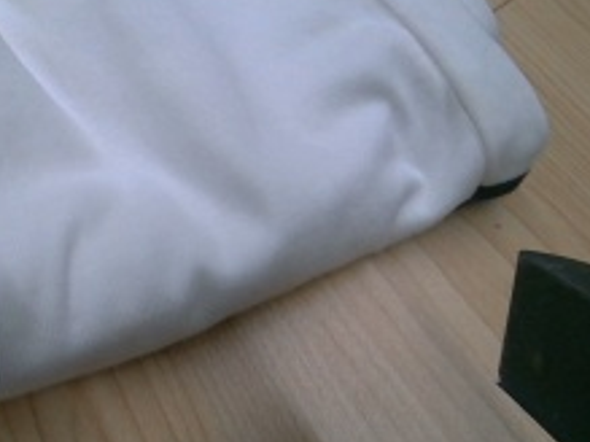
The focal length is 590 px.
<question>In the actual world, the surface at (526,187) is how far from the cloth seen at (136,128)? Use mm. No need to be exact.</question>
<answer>120</answer>
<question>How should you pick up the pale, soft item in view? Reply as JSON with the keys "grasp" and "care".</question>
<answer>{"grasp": "pinch a raised fold between the fingers", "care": "lift slowly so it doesn't drag or snag"}</answer>
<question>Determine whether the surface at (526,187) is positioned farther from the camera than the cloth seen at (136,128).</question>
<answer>Yep.</answer>
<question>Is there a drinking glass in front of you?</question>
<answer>No, there isn't.</answer>
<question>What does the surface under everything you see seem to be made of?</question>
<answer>Wood, or a wood-look laminate.</answer>
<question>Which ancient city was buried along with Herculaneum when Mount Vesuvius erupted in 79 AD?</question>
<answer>Pompeii.</answer>
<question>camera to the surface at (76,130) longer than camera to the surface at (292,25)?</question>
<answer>Nope.</answer>
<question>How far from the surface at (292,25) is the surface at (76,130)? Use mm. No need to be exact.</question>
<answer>64</answer>
